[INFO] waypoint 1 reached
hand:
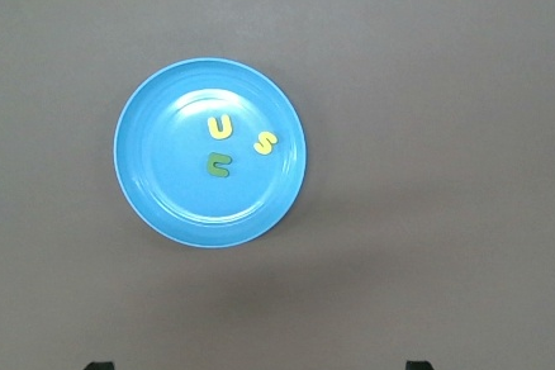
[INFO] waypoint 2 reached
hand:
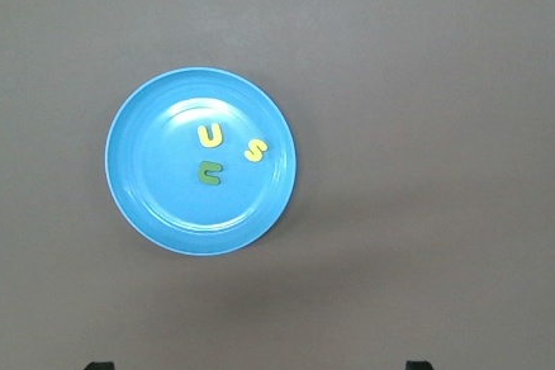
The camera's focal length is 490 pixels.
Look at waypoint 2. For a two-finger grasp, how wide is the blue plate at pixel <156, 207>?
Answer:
Looks like 19.8 centimeters.
